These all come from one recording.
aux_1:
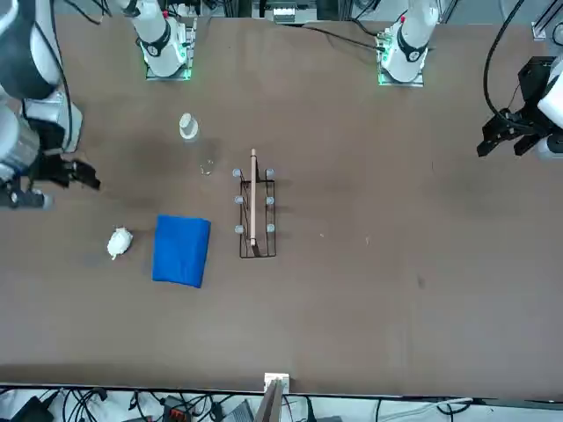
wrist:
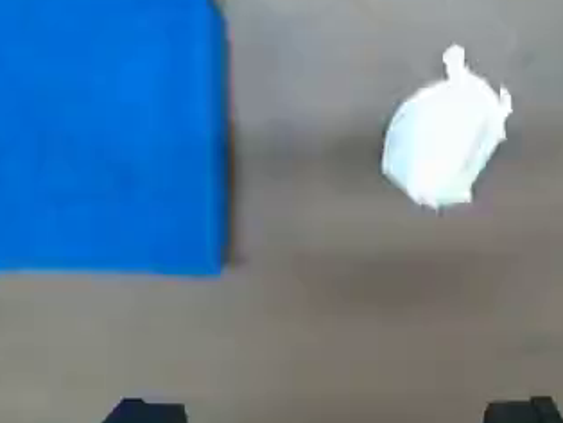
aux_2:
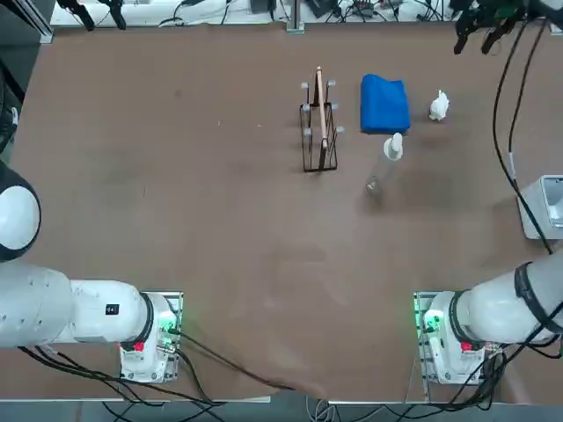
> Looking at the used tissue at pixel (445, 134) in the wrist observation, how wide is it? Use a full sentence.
The span of the used tissue at pixel (445, 134) in the wrist observation from edge to edge is 0.080 m.
